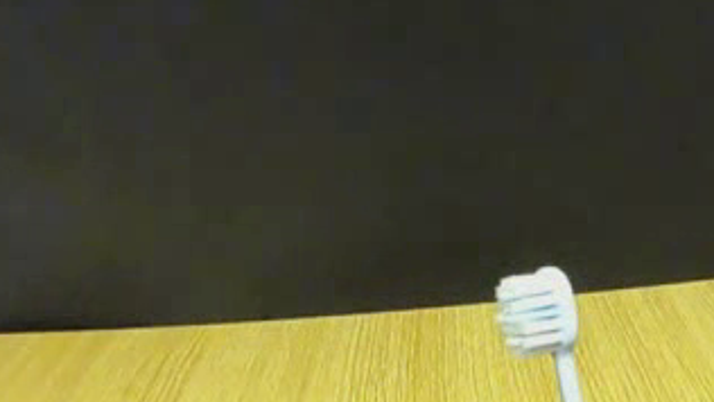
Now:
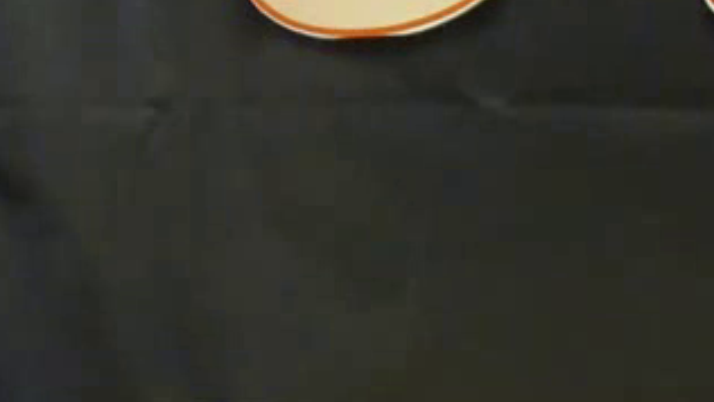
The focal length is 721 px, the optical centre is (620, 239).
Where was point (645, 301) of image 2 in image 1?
[370, 132]
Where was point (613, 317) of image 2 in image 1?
[332, 157]
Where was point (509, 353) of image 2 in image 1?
[214, 219]
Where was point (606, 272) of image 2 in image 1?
[313, 97]
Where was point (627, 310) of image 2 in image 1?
[348, 146]
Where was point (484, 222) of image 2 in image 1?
[152, 52]
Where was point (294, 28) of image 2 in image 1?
out of view
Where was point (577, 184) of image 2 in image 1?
out of view
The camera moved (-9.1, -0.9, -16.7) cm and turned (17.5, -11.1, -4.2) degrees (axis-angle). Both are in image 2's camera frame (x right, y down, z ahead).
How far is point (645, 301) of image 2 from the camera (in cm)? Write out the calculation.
Same point in image 1: (370, 132)
Lens distortion: too large to triangulate
Depth ≈ 62.3 cm
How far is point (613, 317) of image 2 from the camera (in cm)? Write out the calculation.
Same point in image 1: (332, 157)
Lens distortion: too large to triangulate
Depth ≈ 62.6 cm
